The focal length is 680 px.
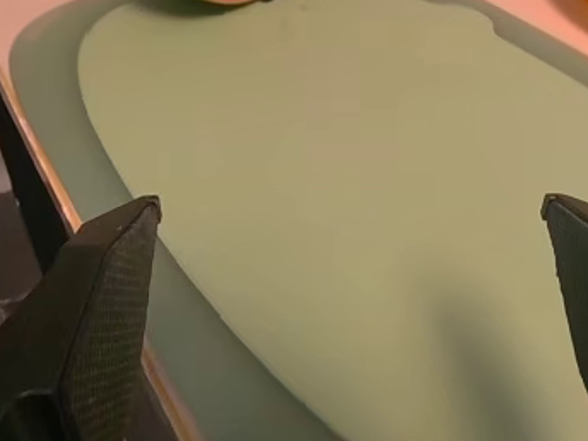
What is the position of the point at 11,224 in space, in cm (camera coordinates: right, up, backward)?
(-47.0, -0.6, -112.0)

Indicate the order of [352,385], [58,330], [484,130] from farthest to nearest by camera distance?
[484,130]
[352,385]
[58,330]

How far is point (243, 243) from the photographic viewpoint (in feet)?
0.66

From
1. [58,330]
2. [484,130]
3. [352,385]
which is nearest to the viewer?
[58,330]

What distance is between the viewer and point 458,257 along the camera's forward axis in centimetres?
20.0

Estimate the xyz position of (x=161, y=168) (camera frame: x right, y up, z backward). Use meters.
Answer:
(-0.044, 0.018, -0.225)

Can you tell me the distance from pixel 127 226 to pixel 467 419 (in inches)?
3.84

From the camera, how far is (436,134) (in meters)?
0.24

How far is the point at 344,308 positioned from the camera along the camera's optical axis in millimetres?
186

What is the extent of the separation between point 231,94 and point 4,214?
994 millimetres

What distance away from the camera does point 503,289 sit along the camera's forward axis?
0.19m

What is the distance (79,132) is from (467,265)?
0.456ft

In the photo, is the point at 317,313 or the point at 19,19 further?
the point at 19,19

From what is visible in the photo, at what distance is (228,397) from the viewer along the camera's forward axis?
16.7cm

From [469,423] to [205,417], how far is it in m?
0.06

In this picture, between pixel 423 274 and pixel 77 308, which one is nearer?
pixel 77 308

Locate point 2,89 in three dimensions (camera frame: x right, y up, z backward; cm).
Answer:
(-11.1, 5.0, -25.4)

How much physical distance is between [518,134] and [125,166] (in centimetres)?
14.0

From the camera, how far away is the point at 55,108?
0.24m

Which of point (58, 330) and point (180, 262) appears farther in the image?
point (180, 262)

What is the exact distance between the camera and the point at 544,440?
6.30 inches

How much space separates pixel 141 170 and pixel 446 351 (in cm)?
11.4

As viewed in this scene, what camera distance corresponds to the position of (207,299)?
0.19 m
